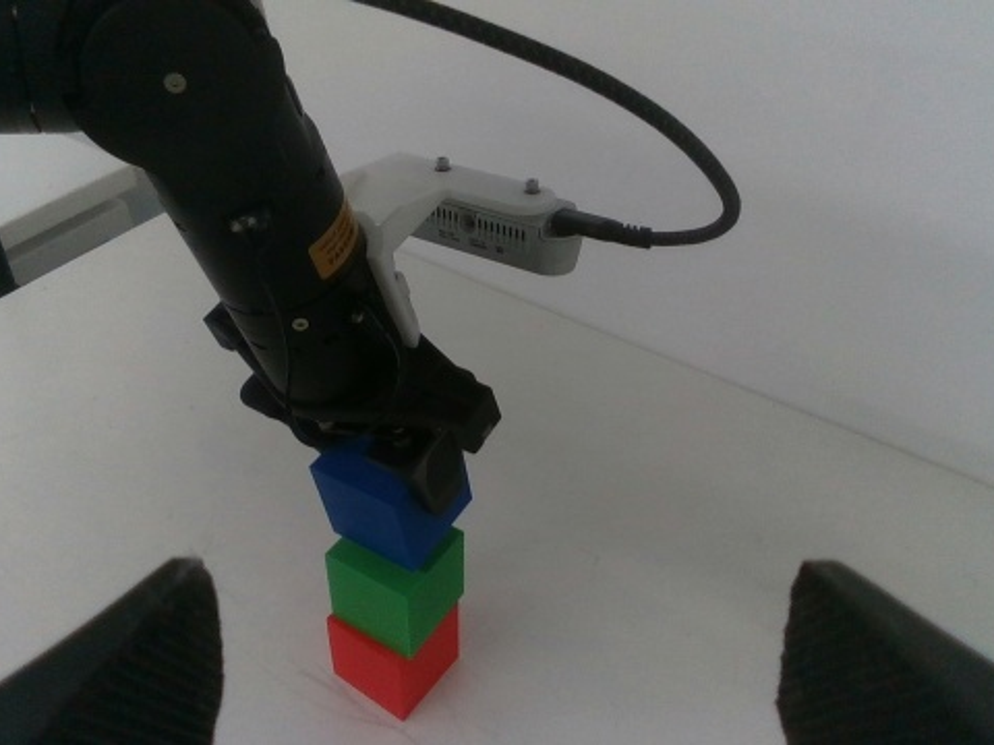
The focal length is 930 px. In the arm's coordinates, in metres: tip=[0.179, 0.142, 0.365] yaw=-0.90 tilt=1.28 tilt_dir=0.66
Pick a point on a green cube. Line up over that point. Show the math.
Green cube: pixel (390, 601)
Spot straight below the gripper: below the picture
Offset right in the picture ≈ -0.035 m
Offset up in the picture ≈ 0.212 m
Picture right, in the arm's axes = (cos(yaw), sin(yaw)) = (cos(-0.90), sin(-0.90)) = (0.622, -0.783)
Picture up, in the arm's axes = (-sin(yaw), cos(yaw)) = (0.783, 0.622)
Move = offset right · picture right + offset up · picture up = -0.035 · (0.622, -0.783) + 0.212 · (0.783, 0.622) = (0.144, 0.159) m
New position = tip + move = (0.179, 0.142) + (0.144, 0.159) = (0.323, 0.301) m
Distance to move = √(0.144² + 0.159²) = 0.215 m
Lined up before moving (within 0.02 m)? 0.215 ≥ 0.02, so no
